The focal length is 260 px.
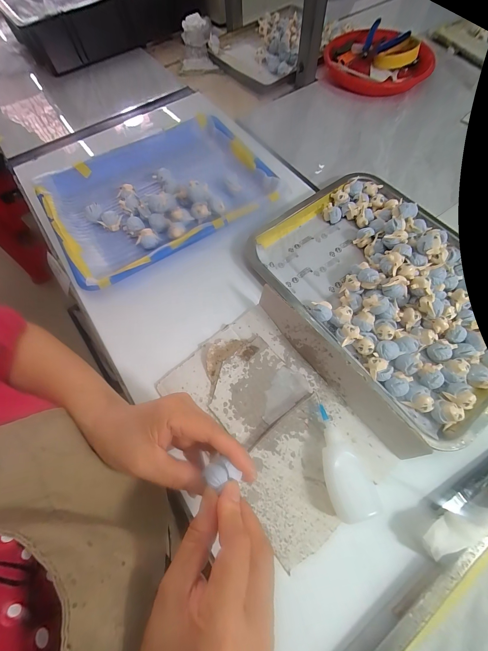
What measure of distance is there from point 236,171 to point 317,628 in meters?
0.570

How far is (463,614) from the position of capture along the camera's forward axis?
22.4cm

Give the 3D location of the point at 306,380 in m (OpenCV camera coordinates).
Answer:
(0.073, 0.065, 0.306)

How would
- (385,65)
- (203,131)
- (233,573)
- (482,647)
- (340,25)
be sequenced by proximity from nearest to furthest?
(233,573) < (482,647) < (203,131) < (385,65) < (340,25)

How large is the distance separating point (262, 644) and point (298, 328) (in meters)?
0.240

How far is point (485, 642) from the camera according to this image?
0.218 m

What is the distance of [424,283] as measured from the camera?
1.021 feet

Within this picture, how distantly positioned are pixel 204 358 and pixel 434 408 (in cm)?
26.2

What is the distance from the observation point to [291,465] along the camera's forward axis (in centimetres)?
27.7

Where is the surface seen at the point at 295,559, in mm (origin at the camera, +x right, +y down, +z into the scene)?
(48, 222, 247)

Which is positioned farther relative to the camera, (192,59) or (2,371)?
(192,59)

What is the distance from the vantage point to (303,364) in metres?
0.318

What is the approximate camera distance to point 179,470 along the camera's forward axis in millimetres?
204

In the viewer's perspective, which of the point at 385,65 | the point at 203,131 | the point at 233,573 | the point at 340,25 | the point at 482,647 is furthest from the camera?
the point at 340,25

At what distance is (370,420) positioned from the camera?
0.922 feet

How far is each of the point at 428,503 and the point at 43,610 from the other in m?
0.322

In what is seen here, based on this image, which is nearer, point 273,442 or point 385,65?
point 273,442

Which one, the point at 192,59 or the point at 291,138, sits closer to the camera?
the point at 291,138

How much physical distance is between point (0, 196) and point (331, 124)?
1.260m

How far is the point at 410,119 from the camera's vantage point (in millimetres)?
513

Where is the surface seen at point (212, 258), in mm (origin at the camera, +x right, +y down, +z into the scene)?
(-46, -100, 385)

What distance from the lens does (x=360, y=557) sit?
25.5 cm

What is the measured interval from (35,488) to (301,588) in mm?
258
